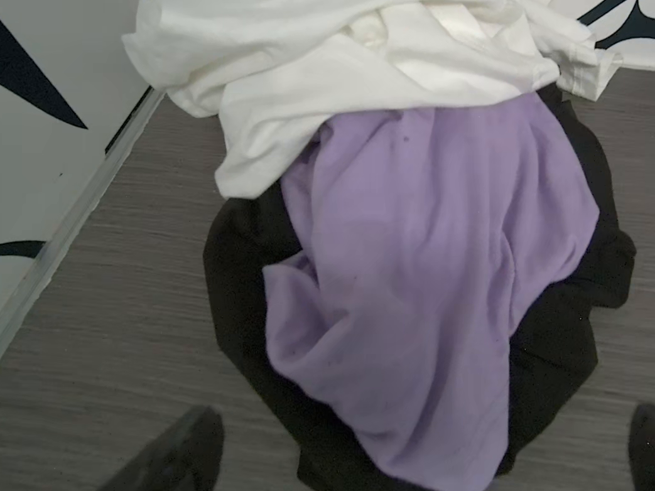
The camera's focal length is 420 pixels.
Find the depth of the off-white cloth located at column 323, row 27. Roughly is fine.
21 centimetres

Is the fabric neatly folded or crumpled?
The fabric is crumpled in a loose heap.

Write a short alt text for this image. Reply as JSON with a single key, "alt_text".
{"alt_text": "A pile of white, purple and black fabric on a grey wood-look surface, seen from above."}

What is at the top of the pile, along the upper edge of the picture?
It is a piece of white fabric.

